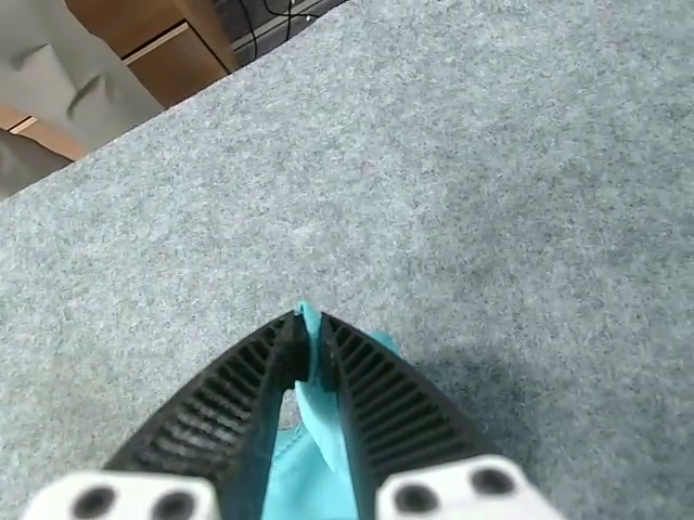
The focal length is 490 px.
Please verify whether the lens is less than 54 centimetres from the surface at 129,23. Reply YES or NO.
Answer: NO.
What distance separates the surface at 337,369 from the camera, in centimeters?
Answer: 11.5 centimetres.
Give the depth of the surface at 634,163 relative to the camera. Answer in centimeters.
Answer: 19.1 centimetres.
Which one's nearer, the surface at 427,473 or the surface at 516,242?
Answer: The surface at 427,473.
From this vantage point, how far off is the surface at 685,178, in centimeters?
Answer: 18.5 centimetres.
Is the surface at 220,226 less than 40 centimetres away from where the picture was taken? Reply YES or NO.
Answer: YES.
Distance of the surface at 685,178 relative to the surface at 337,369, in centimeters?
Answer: 15.7 centimetres.
